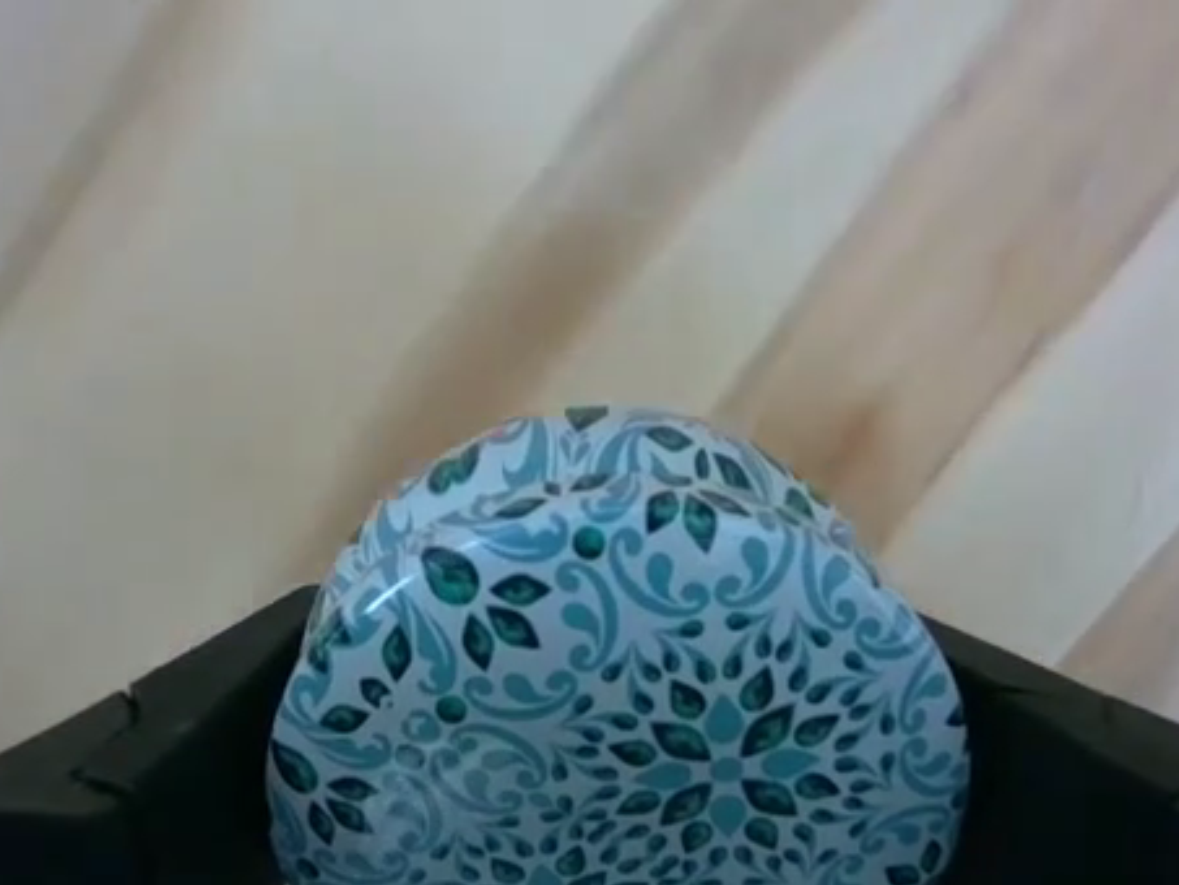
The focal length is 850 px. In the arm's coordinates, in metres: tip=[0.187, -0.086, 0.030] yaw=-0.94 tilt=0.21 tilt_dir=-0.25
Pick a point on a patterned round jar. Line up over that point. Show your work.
Patterned round jar: pixel (620, 730)
Going straight down, the gripper lands at: (587, 623)
Gap right in the image ~ -0.007 m, ignoring height (the point only appears right of the landing spot because of the viewpoint)
Gap up in the image ~ 0.005 m, ignoring height (the point only appears below the landing spot because of the viewpoint)
Image right, in the arm's axes = (cos(yaw), sin(yaw)) = (cos(-0.94), sin(-0.94)) = (0.590, -0.808)
Image up, in the arm's axes = (-sin(yaw), cos(yaw)) = (0.808, 0.590)
Move = gap right * image right + gap up * image up = -0.007 * (0.590, -0.808) + 0.005 * (0.808, 0.590) = (0.000, 0.009) m
Goal = tip + move = (0.187, -0.086) + (0.000, 0.009) = (0.187, -0.077) m
Distance to move = sqrt(0.000**2 + 0.009**2) = 0.009 m
Lined up before moving (within 0.02 m)? 0.009 < 0.02, so yes
